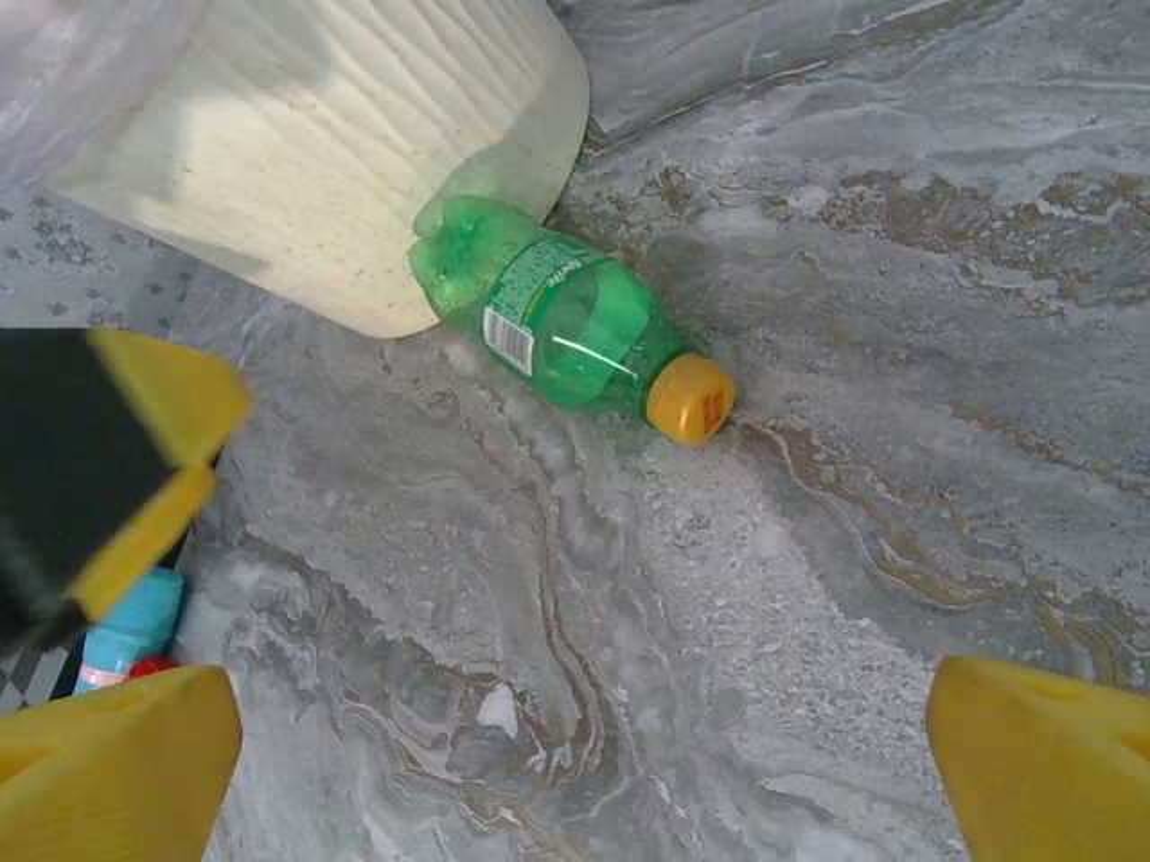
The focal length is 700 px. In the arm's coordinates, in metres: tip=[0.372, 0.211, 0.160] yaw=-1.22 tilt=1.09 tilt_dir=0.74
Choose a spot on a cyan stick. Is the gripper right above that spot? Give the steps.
Cyan stick: pixel (130, 631)
Going straight down, the gripper lands at: (885, 758)
Gap right in the picture ≈ -0.410 m
Gap up in the picture ≈ 0.094 m
Picture right, in the arm's axes = (cos(yaw), sin(yaw)) = (cos(-1.22), sin(-1.22)) = (0.344, -0.939)
Picture up, in the arm's axes = (-sin(yaw), cos(yaw)) = (0.939, 0.344)
Move = gap right × picture right + gap up × picture up = -0.410 × (0.344, -0.939) + 0.094 × (0.939, 0.344) = (-0.053, 0.417) m
Goal = tip + move = (0.372, 0.211) + (-0.053, 0.417) = (0.319, 0.628) m
Length of the move = √((-0.053)² + 0.417²) = 0.420 m
Lined up (within 0.02 m)? 0.420 ≥ 0.02, so no
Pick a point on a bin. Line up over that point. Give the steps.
Bin: pixel (342, 164)
Going straight down, the gripper lands at: (885, 758)
Gap right in the picture ≈ -0.138 m
Gap up in the picture ≈ 0.231 m
Picture right, in the arm's axes = (cos(yaw), sin(yaw)) = (cos(-1.22), sin(-1.22)) = (0.344, -0.939)
Picture up, in the arm's axes = (-sin(yaw), cos(yaw)) = (0.939, 0.344)
Move = gap right × picture right + gap up × picture up = -0.138 × (0.344, -0.939) + 0.231 × (0.939, 0.344) = (0.169, 0.209) m
Goal = tip + move = (0.372, 0.211) + (0.169, 0.209) = (0.541, 0.420) m
Length of the move = √(0.169² + 0.209²) = 0.269 m
Lined up before the move (within 0.02 m)? 0.269 ≥ 0.02, so no
